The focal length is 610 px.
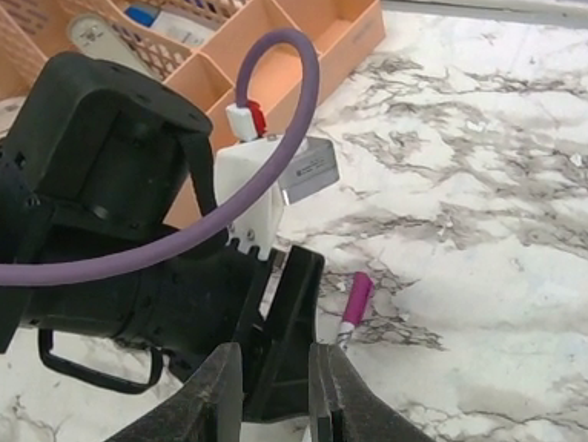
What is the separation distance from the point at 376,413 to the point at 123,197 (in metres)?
0.189

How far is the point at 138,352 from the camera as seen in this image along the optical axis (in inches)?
18.64

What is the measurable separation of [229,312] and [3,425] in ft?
0.894

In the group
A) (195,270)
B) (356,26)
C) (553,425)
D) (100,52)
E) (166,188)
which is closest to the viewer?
(166,188)

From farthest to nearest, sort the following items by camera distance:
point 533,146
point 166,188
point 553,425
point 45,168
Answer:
point 533,146 > point 553,425 > point 166,188 > point 45,168

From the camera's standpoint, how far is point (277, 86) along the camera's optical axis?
0.566 m

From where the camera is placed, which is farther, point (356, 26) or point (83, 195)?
point (356, 26)

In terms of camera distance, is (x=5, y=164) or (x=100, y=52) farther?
(x=100, y=52)

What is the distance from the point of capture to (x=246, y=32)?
0.548 meters

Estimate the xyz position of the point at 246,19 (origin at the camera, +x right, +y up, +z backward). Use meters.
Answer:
(-0.041, 0.173, -0.542)

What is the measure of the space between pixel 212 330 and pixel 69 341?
235mm

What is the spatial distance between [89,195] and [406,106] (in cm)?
35.6

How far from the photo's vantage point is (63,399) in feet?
1.527

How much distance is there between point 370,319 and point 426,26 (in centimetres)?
31.2

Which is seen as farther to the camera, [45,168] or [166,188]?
[166,188]

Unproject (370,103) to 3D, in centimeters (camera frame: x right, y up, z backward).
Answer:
(6.9, 10.5, -55.8)

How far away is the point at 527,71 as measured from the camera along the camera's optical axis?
53.0cm

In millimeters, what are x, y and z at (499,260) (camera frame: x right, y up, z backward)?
(149, -29, -434)

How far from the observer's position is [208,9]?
633mm

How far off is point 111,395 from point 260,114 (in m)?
0.252

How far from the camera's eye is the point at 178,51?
21.44 inches

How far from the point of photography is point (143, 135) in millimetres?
252

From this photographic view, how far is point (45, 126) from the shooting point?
240 millimetres
